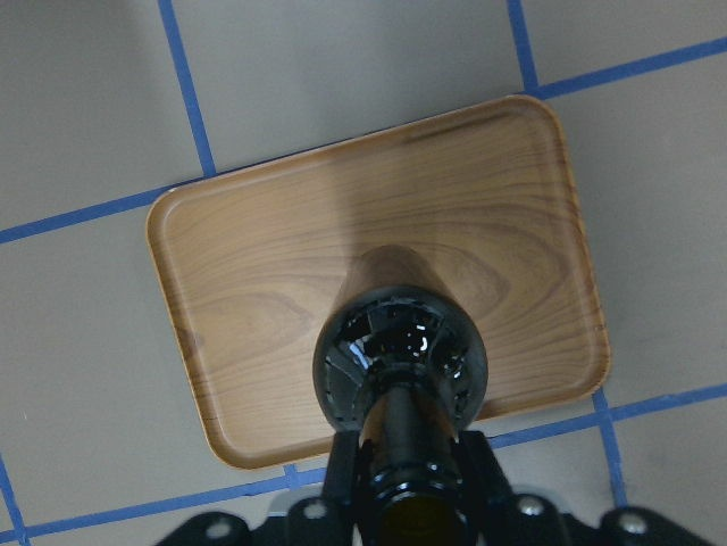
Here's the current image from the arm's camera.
Q1. What's the z-distance of the point at [44, 461] from the camera, in cm? Round it.
A1. The camera is 43 centimeters from the point at [44, 461].

Q2. Compute the depth of the point at [210, 419] in camera coordinates. Use cm. Round it.
A2. About 41 centimeters.

Q3. How far does the point at [90, 273] lie from the point of view of this shot, in cm? Round it.
A3. I'd estimate 41 centimeters.

Q4. If I'm looking through this camera, how far away is the point at [78, 463], in cm? Round it.
A4. Maybe 43 centimeters.

Q5. What is the distance between the camera and the point at [587, 263], in cm? Round it.
A5. Maybe 38 centimeters.

Q6. Could you estimate how far the point at [386, 49] is from the camera, in cm? Round it.
A6. It's about 38 centimeters away.

